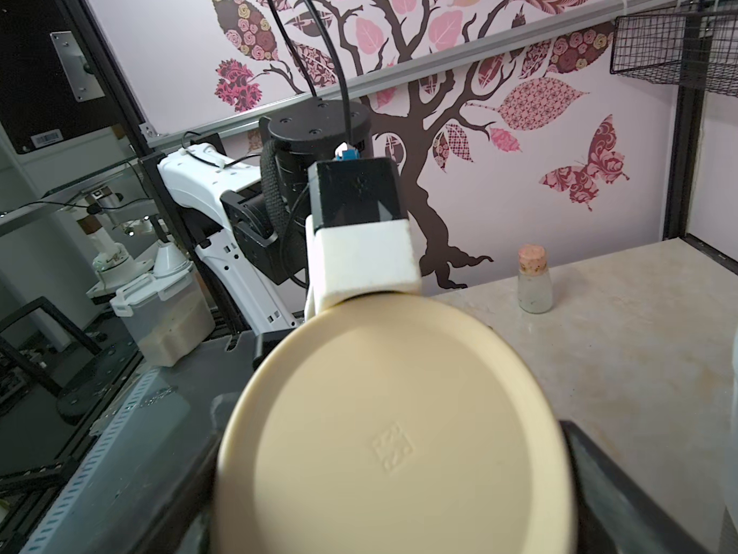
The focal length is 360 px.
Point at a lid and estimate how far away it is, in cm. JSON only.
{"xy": [394, 453], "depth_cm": 7.6}
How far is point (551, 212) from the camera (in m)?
0.794
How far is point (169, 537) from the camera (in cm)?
6.1
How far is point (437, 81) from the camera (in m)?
0.674
